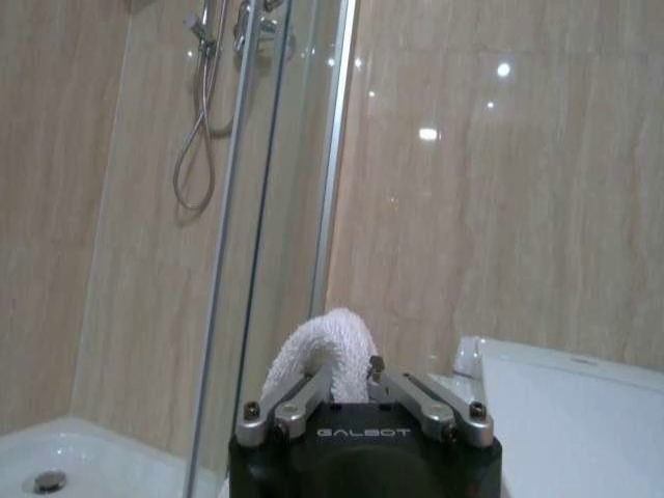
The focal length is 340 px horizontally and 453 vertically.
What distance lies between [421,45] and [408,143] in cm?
21.8

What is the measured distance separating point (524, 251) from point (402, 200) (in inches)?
12.80

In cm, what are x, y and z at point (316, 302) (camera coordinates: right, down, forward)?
(-5.6, 10.5, 96.7)

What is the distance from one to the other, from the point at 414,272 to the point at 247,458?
0.836 m

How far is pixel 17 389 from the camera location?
97.6 centimetres

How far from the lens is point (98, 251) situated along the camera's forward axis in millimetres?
1141

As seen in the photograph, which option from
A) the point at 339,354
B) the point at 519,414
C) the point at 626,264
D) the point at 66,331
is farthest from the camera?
the point at 66,331

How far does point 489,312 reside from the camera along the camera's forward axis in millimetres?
865

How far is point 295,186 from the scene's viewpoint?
1017mm

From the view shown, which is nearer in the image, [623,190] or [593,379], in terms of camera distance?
[593,379]

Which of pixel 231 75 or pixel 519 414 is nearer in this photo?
pixel 519 414

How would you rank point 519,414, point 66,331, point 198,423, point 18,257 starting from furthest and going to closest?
point 66,331 > point 18,257 > point 198,423 > point 519,414

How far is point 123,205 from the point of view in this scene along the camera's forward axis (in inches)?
44.74

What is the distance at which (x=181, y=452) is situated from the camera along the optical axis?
99.5cm

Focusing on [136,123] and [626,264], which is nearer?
[626,264]

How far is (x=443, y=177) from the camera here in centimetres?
92.3

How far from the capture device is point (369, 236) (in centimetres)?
95.6

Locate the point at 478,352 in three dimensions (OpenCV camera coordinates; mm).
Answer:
(264, 138, 628)

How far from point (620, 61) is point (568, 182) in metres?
0.254

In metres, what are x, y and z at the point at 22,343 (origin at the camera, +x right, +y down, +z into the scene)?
(-0.915, 0.199, 0.980)

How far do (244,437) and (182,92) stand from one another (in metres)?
1.211

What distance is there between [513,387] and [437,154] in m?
0.542

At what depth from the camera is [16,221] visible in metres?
0.946
